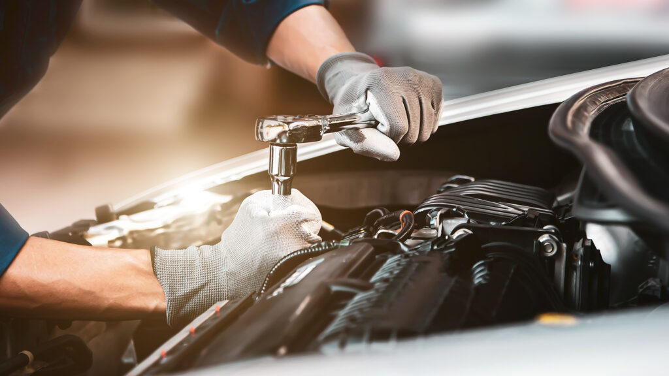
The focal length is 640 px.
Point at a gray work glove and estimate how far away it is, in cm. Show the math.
Location: (235, 255)
Opposite edges: (166, 297), (314, 205)
Apparent span = sqrt((314 - 166)**2 + (297 - 205)**2) = 174 px
True span ~ 18.0 cm
Depth = focal length * true span / apparent span = 640 * 18.0 / 174 = 66.2 cm
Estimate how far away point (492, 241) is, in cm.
54.5
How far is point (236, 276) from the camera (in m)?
0.654
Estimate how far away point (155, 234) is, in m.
0.824
